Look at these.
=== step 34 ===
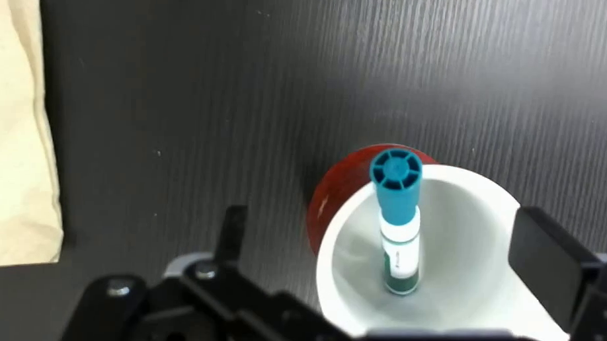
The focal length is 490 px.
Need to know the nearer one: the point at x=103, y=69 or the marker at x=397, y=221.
marker at x=397, y=221

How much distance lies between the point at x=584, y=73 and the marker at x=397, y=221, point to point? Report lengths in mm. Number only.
175

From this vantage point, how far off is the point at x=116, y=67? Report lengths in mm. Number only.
273

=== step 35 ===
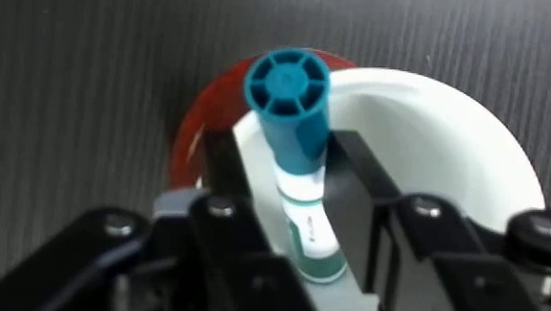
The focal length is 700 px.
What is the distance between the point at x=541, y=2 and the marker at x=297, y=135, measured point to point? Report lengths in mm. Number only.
167

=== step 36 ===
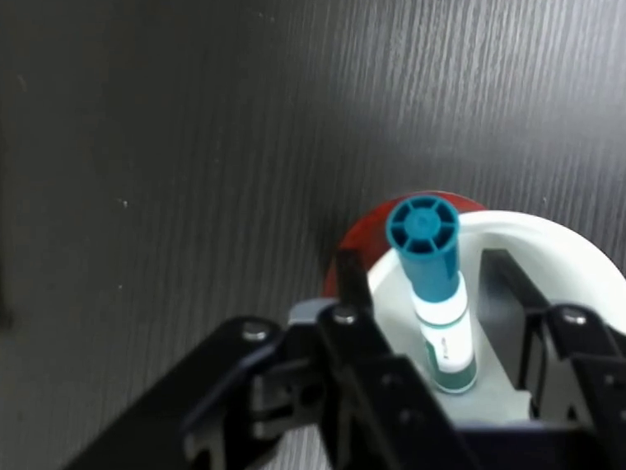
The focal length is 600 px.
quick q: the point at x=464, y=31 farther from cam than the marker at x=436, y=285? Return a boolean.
true

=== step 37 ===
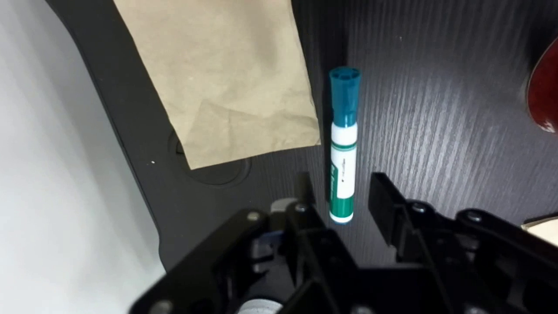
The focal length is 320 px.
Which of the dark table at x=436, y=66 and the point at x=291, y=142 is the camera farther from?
point at x=291, y=142

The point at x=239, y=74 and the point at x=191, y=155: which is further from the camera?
point at x=191, y=155

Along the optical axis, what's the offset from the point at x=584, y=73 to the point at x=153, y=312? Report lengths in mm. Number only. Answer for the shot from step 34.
-177

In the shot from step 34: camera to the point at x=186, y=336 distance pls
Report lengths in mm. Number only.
114

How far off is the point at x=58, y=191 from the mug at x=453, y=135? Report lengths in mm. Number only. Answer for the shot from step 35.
148

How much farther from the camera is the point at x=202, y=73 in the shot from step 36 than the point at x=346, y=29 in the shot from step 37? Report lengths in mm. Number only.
62

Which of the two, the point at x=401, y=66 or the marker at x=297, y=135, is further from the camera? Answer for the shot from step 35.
point at x=401, y=66

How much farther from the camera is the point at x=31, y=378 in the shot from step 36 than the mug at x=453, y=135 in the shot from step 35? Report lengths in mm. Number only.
82

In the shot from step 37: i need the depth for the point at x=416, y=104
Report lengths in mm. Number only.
216

